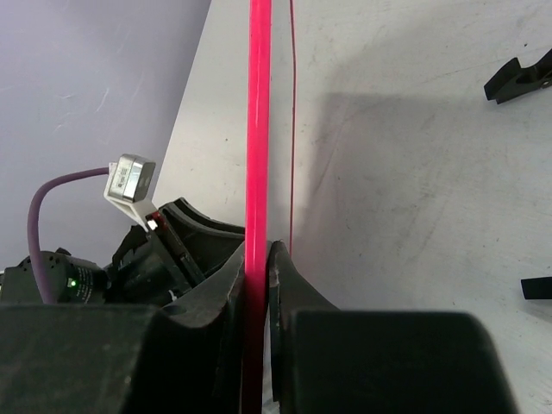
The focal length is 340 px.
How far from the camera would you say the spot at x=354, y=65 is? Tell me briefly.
Around 38.6 cm.
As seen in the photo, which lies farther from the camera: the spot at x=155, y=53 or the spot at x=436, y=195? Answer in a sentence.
My answer is the spot at x=155, y=53.
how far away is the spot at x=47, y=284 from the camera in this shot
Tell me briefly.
Roughly 27.0 cm.
